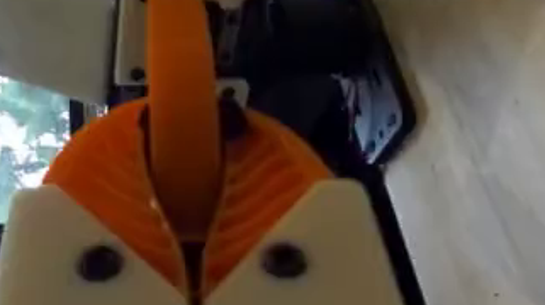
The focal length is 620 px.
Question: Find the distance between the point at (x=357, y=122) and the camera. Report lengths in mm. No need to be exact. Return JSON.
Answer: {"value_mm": 488}

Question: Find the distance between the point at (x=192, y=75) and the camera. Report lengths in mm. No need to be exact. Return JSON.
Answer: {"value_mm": 179}

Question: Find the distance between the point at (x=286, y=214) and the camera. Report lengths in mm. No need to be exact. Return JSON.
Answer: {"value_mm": 157}

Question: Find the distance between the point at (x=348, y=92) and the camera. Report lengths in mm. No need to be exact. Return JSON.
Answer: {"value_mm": 503}

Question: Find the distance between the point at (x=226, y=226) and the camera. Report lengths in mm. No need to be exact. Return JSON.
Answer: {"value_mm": 161}

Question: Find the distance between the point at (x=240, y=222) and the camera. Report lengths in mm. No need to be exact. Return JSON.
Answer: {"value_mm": 163}

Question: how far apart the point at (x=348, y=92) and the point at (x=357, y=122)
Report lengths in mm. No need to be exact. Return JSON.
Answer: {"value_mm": 29}

